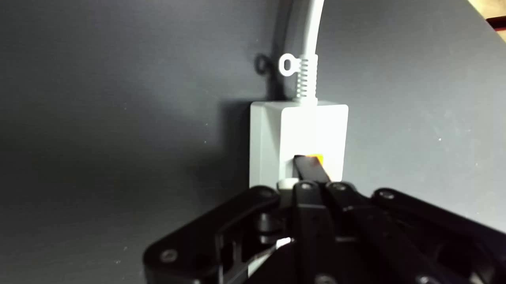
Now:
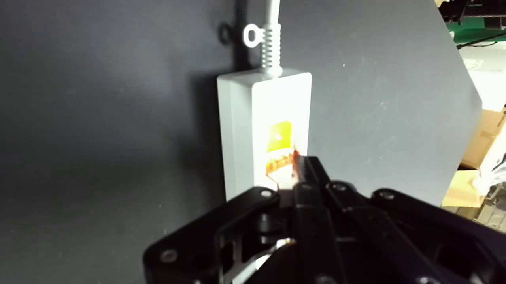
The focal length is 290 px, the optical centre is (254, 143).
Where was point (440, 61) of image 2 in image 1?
out of view
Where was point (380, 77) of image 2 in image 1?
[476, 142]
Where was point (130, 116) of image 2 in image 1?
hidden
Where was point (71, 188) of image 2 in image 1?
hidden
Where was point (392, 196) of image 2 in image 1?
on the gripper
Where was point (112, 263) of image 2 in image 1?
out of view
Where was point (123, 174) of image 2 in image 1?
hidden
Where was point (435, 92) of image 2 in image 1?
out of view
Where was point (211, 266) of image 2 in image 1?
on the gripper
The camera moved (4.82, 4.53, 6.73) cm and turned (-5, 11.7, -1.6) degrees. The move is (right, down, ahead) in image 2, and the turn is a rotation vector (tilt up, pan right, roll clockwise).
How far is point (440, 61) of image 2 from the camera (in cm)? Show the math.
Match in image 1: out of view, so can't triangulate
Estimated depth: about 39.6 cm
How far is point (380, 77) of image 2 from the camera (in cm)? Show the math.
Match in image 1: (476, 142)
Lens distortion: small
Corrected for the turn = (476, 142) rotated by (5, -11.7, 1.6) degrees = (395, 123)
Parallax in y = 123 - 77 = 46 px
Pixels from centre = 123 - 143 = -20 px
Depth = (focal length * move down - pixels from centre * move ahead) / parallax = (290 * 4.53 - (-20) * 6.73) / 46 = (1313.7 - (-134.6)) / 46 = 1448.3 / 46 = 31.5 cm
